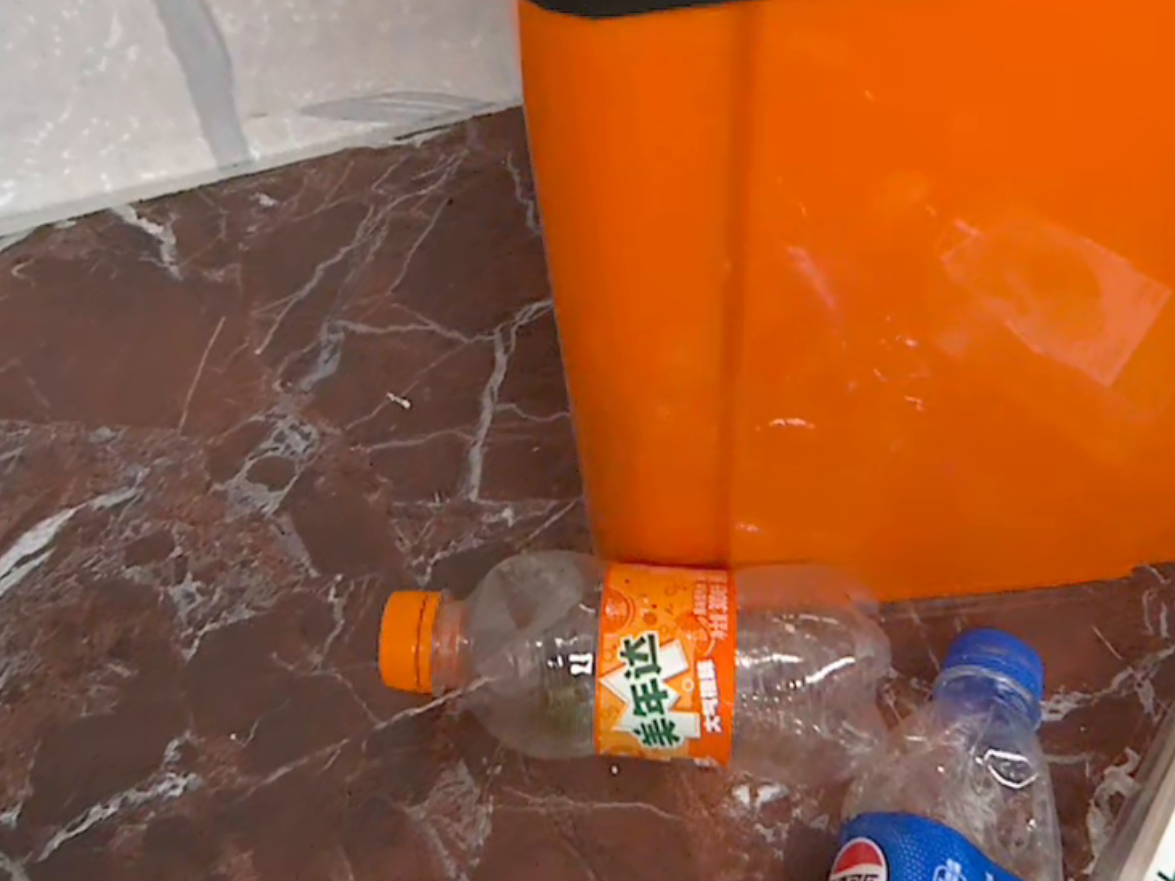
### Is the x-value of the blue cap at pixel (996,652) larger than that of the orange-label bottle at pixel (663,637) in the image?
yes

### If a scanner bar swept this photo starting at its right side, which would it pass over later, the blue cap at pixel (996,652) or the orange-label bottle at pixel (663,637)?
the orange-label bottle

